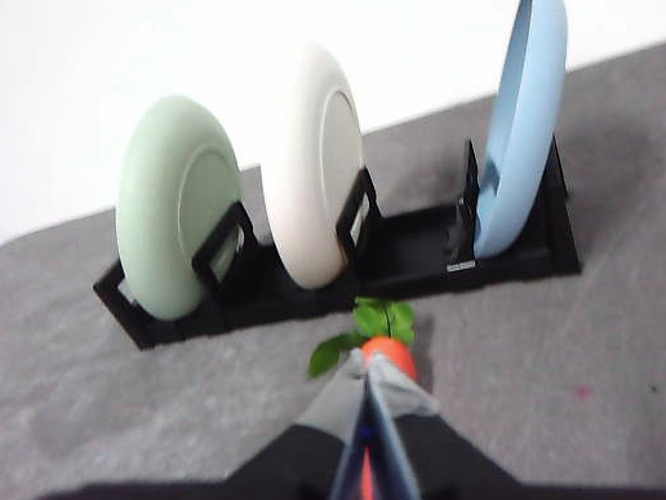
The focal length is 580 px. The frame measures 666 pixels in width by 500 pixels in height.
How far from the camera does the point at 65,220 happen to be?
3.262 ft

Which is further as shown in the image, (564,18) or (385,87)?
(385,87)

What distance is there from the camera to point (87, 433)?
1.593 feet

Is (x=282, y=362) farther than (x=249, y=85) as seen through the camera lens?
No

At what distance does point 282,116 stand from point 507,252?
0.625 ft

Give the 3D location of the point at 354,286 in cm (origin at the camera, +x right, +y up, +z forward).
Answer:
(1.7, -2.9, 46.6)

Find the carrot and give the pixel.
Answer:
[390, 354]

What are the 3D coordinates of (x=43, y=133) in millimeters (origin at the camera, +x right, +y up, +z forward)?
(-432, 174, 906)

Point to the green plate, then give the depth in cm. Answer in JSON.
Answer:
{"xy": [177, 224], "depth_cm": 47.2}

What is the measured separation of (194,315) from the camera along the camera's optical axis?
0.527 meters

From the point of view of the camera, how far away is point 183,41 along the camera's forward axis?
78.6 centimetres

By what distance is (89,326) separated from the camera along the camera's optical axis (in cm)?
65.0

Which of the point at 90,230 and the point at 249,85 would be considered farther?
the point at 90,230

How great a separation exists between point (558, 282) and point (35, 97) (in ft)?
2.591

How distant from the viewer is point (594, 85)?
649 millimetres

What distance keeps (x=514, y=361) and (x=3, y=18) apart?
815 mm

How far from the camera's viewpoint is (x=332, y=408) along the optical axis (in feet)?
0.337

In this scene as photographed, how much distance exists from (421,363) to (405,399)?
0.300m

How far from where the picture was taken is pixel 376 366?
0.401 ft
